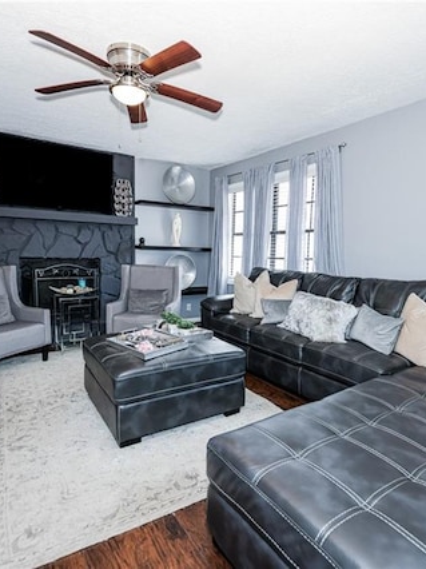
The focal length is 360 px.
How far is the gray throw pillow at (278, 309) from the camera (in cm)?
346.1
